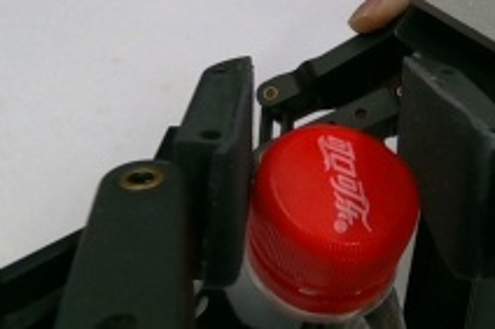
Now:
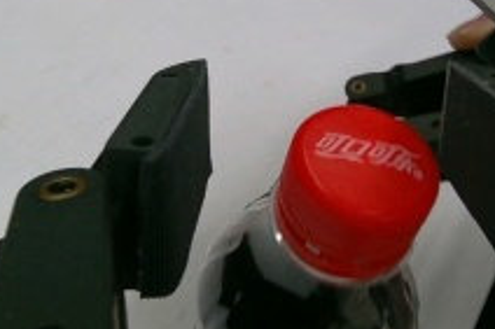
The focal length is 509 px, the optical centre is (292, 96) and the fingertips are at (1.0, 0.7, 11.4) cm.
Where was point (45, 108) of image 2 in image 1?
out of view
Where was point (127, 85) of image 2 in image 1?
[16, 116]
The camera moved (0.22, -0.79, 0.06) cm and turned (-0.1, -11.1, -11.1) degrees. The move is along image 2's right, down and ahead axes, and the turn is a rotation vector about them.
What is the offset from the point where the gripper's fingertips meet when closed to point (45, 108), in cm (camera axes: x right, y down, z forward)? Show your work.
Match in image 1: out of view, so can't triangulate
Estimated depth ≈ 30.5 cm
Right of the camera = (x − centre x) × depth ÷ focal length = (45 − 292) × 30.5 ÷ 509 = -14.8 cm
Down from the camera = (y − centre y) × depth ÷ focal length = (108 − 96) × 30.5 ÷ 509 = 0.7 cm
From the fingertips = (right, down, depth) − fingertips = (-14.8, 0.7, 30.5) − (1.0, 0.7, 11.4) = (-15.8, 0.0, 19.1) cm
Between the fingers? no
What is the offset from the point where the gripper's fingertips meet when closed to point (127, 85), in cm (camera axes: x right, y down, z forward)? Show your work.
Match in image 1: (16, 116)
Lens distortion: small
Corrected for the turn = (16, 116) rotated by (0.1, 11.1, 11.1) degrees = (134, 73)
Disparity in y = 73 − 85 = -12 px
Pixels from centre = 73 − 96 = -23 px
Depth = (focal length × move down − pixels from centre × move ahead) ÷ disparity = (509 × (-0.79) − (-23) × 0.06) ÷ (-12) = (-402.11 − (-1.38)) ÷ (-12) = -400.73 ÷ (-12) = 33.4 cm
Right of the camera = (x − centre x) × depth ÷ focal length = (127 − 292) × 33.4 ÷ 509 = -10.8 cm
Down from the camera = (y − centre y) × depth ÷ focal length = (85 − 96) × 33.4 ÷ 509 = -0.7 cm
From the fingertips = (right, down, depth) − fingertips = (-10.8, -0.7, 33.4) − (1.0, 0.7, 11.4) = (-11.8, -1.4, 22.0) cm
Between the fingers? no
